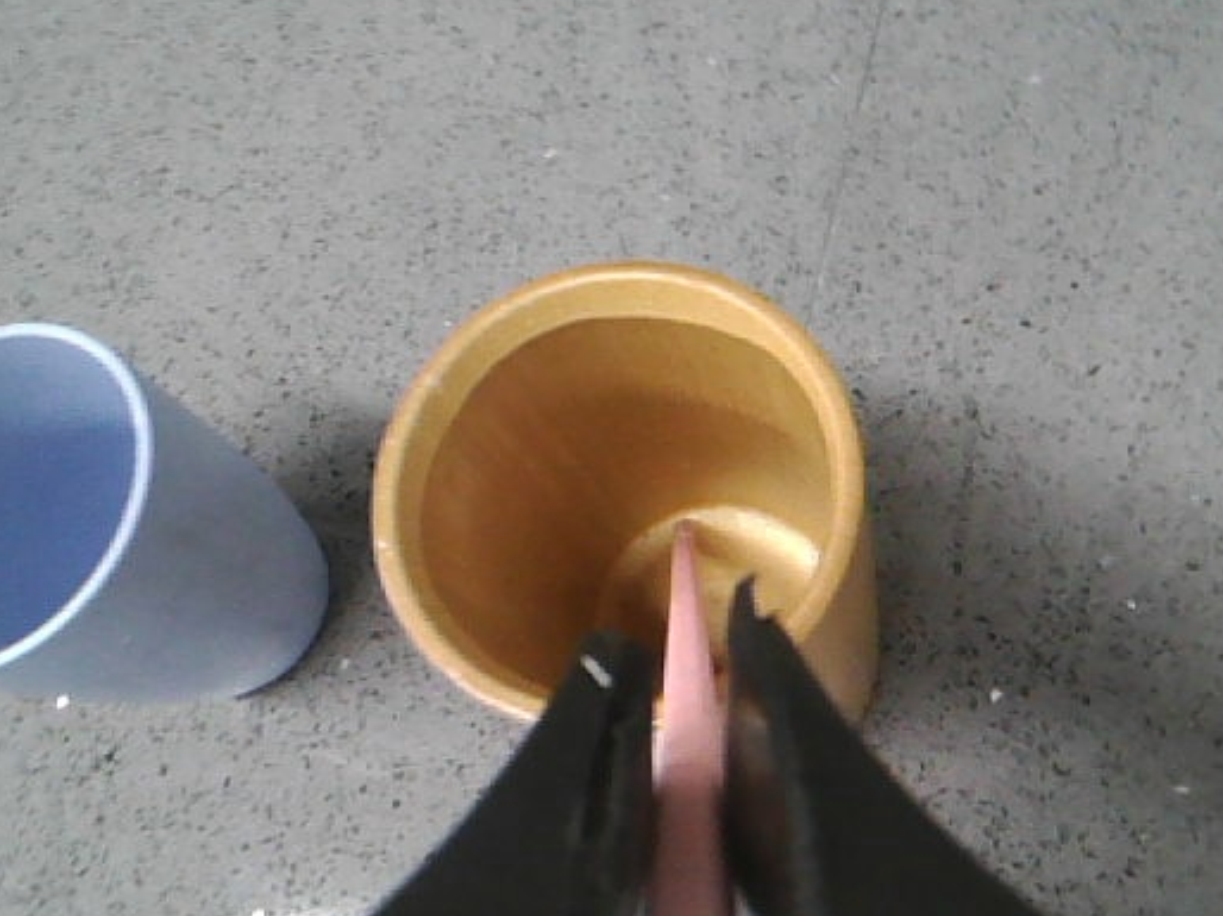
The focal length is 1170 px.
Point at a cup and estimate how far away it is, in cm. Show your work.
Location: (39, 472)
Edges: (118, 360), (118, 700)
Apparent size = 700 - 360 = 340 px
Actual size: about 7.7 cm
Distance from the camera = focal length * actual size / apparent size = 1170 * 7.7 / 340 = 26.5 cm
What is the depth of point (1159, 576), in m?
0.293
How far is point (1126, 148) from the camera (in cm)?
34.2
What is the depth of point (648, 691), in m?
0.101
